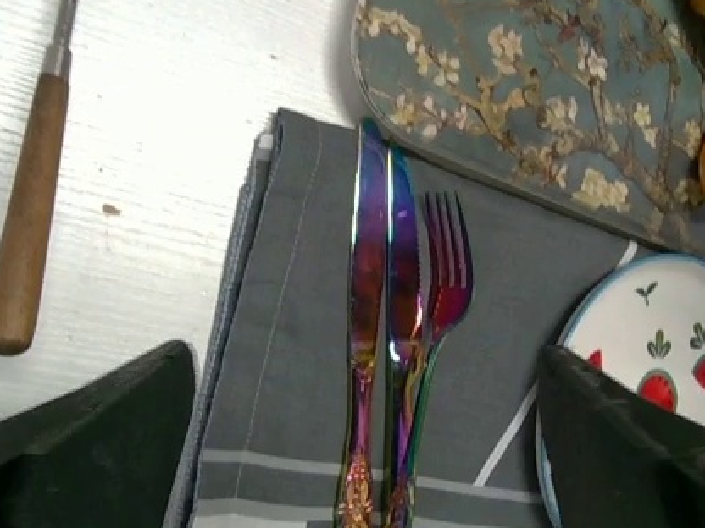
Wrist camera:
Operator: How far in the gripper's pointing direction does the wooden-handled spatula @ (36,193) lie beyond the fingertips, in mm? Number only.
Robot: 76
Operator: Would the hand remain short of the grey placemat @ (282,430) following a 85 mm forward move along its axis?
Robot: no
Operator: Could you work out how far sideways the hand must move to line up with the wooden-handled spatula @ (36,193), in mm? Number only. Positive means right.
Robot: -109
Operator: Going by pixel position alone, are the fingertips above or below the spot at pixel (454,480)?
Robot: above
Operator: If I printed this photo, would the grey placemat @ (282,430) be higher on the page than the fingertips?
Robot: no
